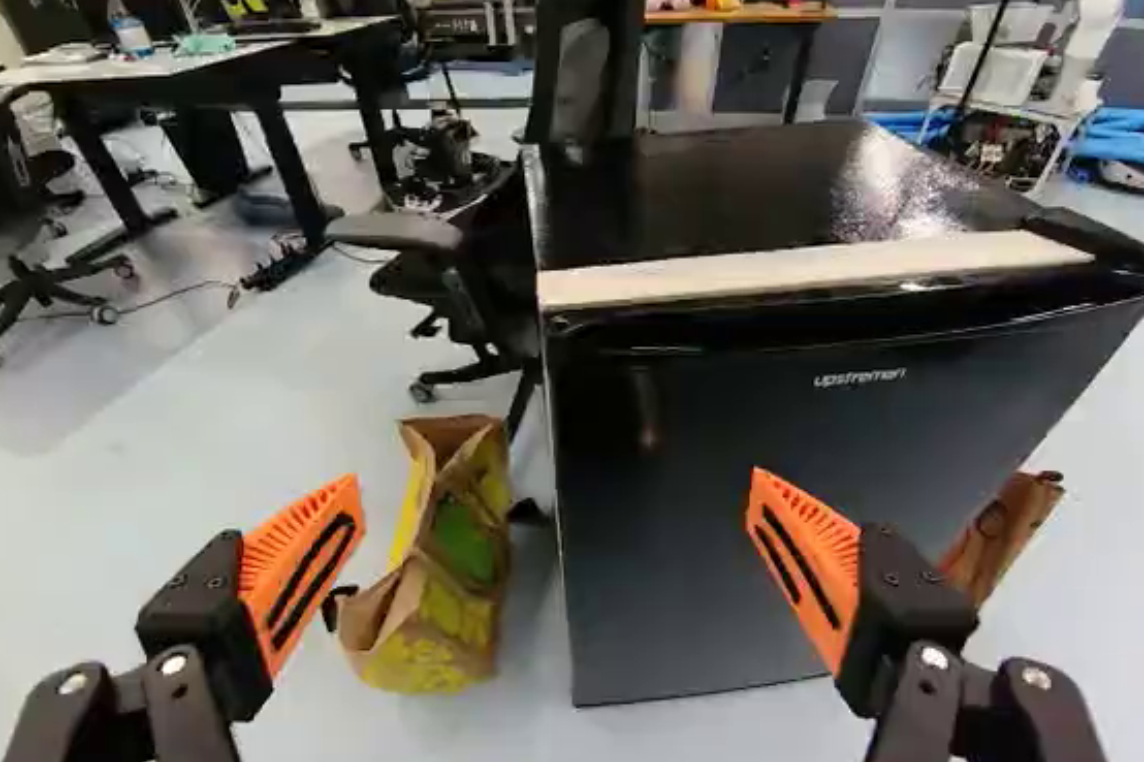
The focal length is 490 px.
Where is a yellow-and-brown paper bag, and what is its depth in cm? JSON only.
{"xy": [442, 577], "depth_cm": 82.1}
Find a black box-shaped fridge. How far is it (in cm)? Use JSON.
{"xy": [690, 564], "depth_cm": 52.8}
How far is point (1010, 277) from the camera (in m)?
0.343
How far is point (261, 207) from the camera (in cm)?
268.7
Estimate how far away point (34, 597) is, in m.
1.044
